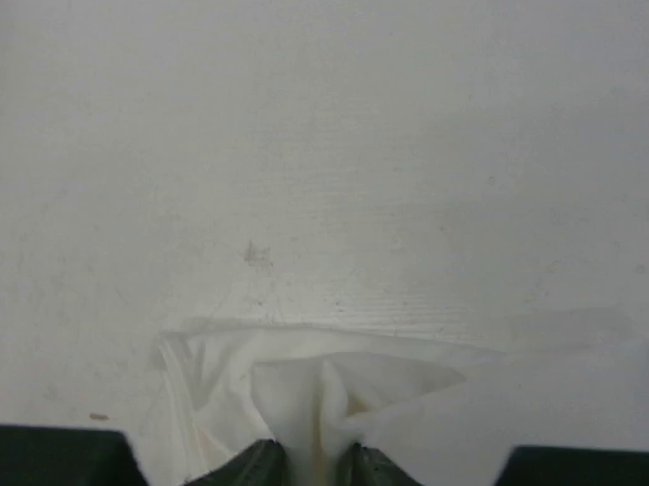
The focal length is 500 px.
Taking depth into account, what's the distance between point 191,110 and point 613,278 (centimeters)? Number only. 25.3
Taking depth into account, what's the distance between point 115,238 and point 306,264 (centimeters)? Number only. 11.9
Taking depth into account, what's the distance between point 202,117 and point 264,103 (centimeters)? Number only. 4.0
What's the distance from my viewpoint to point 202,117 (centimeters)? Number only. 30.0
